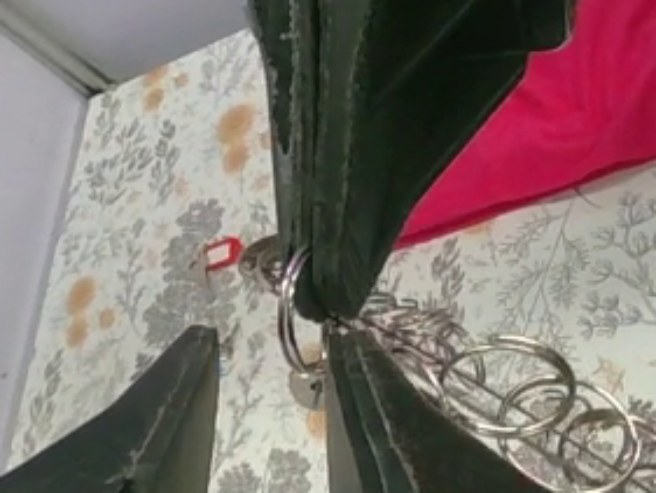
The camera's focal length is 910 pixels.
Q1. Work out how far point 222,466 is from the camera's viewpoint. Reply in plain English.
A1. Point 222,466 is at a depth of 0.671 metres.

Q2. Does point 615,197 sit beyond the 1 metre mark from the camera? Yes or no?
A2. No.

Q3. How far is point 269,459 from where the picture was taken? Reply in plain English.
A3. From the lens, point 269,459 is about 0.649 metres away.

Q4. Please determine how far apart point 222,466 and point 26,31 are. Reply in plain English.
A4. The distance of point 222,466 from point 26,31 is about 0.560 metres.

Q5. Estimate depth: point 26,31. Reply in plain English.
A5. The camera is separated from point 26,31 by 0.976 metres.

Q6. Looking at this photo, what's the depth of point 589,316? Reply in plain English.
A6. The z-distance from the camera to point 589,316 is 0.561 metres.

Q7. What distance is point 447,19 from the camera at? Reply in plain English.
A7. Point 447,19 appears at a camera distance of 0.173 metres.

